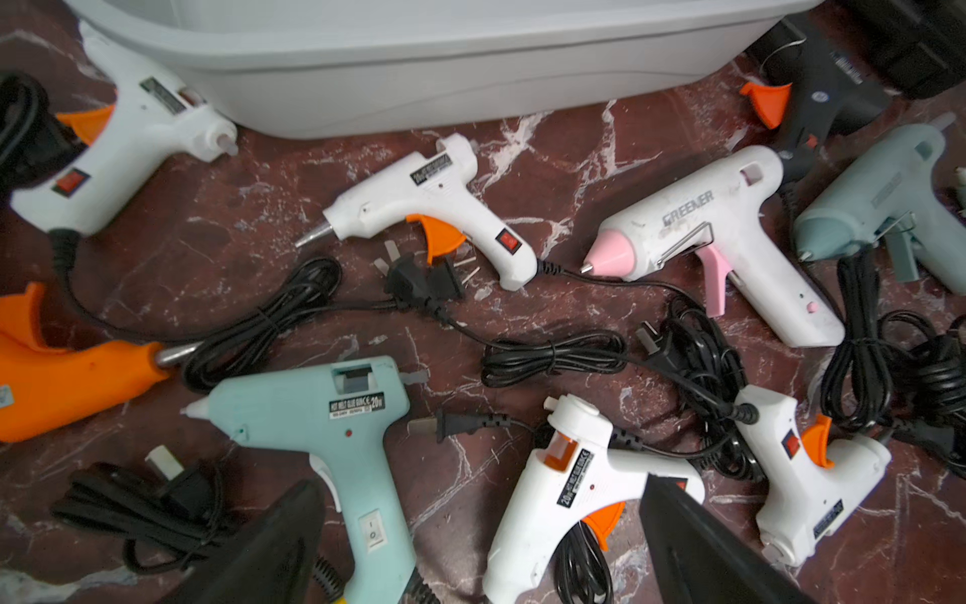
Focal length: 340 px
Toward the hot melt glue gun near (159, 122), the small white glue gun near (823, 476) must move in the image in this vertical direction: up.
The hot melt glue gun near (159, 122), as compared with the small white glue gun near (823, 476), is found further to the left in the image.
